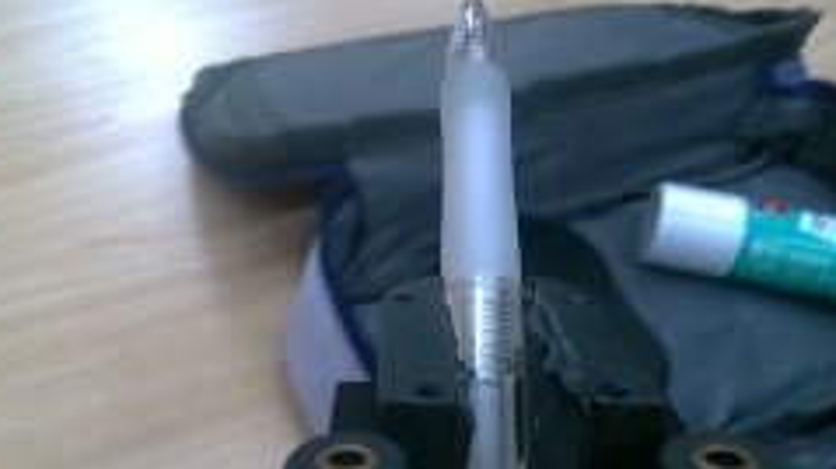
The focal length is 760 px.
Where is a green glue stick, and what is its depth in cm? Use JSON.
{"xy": [715, 236], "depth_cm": 22.9}
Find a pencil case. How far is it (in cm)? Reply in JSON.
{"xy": [666, 92], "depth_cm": 24.8}
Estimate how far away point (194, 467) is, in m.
0.20
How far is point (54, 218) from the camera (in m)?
0.25
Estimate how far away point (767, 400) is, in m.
0.22
